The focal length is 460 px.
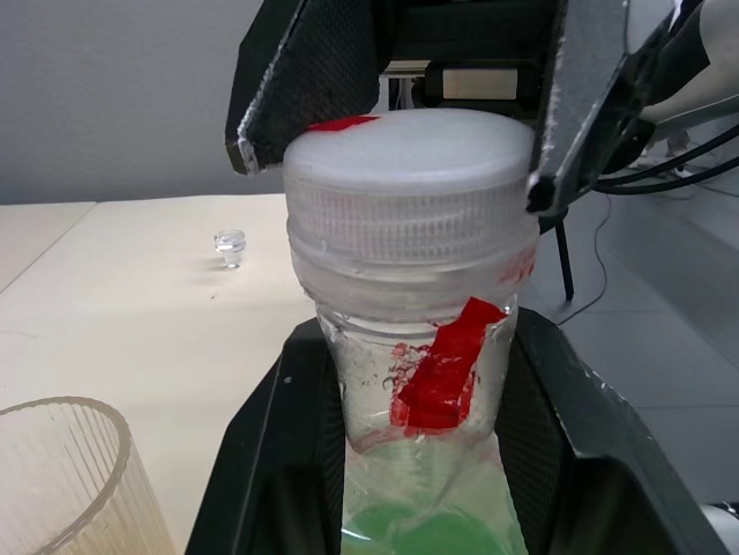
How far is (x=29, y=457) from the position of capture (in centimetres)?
16.1

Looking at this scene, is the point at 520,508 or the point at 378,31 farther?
the point at 378,31

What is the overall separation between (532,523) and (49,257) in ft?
1.739

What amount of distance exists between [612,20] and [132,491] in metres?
0.178

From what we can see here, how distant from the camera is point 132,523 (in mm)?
150

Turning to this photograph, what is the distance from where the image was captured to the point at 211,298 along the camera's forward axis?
387 mm

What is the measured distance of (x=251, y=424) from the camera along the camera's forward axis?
0.062m

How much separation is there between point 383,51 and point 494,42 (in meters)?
0.025

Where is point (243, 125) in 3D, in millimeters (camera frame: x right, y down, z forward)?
(-17, -20, 62)

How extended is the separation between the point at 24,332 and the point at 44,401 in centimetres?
24.1

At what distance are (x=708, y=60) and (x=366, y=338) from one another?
0.262 m

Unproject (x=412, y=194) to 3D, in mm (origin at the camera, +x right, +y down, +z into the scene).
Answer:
(5, -9, 53)

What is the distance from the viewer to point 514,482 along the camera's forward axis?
0.072 m

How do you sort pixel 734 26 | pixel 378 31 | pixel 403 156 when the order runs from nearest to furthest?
pixel 403 156
pixel 378 31
pixel 734 26

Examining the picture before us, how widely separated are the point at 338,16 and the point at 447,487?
9.2 centimetres

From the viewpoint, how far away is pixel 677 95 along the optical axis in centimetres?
24.5

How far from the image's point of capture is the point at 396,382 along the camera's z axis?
0.217ft

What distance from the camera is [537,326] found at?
2.82 inches

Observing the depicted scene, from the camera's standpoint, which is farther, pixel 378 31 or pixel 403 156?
pixel 378 31

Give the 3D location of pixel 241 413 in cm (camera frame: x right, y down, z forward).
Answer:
(-1.8, 2.0, 6.3)

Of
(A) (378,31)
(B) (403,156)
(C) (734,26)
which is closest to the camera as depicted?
(B) (403,156)

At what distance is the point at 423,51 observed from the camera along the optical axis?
0.106 metres

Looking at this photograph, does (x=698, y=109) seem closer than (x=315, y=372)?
No
